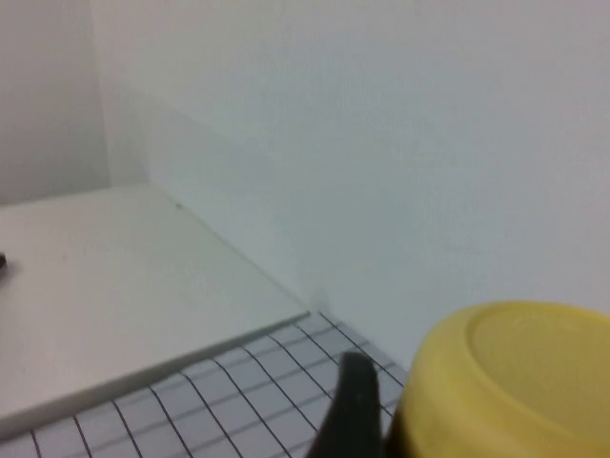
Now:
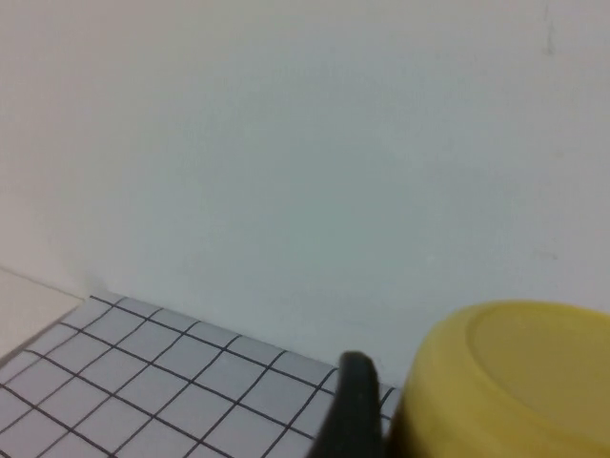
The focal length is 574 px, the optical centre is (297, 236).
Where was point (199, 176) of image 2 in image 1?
[443, 274]
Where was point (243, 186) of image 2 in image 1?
[475, 294]
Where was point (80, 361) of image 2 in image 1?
[307, 359]
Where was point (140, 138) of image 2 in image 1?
[410, 233]
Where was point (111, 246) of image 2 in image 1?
[352, 287]
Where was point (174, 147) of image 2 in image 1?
[433, 249]
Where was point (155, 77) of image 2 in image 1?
[440, 203]
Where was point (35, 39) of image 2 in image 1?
[362, 145]
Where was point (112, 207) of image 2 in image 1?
[366, 264]
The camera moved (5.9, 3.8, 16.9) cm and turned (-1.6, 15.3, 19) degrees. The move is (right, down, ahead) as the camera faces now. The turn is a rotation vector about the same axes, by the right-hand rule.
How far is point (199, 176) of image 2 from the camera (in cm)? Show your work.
In image 1: (443, 274)
Lens distortion: small
With the camera's turn undone = (443, 274) rotated by (1.6, -15.3, -19) degrees = (291, 234)
Shift in x = 291 - 199 = 92 px
Pixels from centre = 291 - 297 = -6 px
Depth = (focal length × move right - pixels from centre × move ahead) / shift = (574 × 5.9 - (-6) × 16.9) / 92 = (3386.6 - (-101.4)) / 92 = 3488 / 92 = 37.9 cm
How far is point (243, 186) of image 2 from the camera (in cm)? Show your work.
In image 1: (475, 294)
Lens distortion: small
With the camera's turn undone = (475, 294) rotated by (1.6, -15.3, -19) degrees = (325, 242)
Shift in x = 325 - 243 = 82 px
Pixels from centre = 325 - 297 = 28 px
Depth = (focal length × move right - pixels from centre × move ahead) / shift = (574 × 5.9 - 28 × 16.9) / 82 = (3386.6 - 473.2) / 82 = 2913.4 / 82 = 35.5 cm
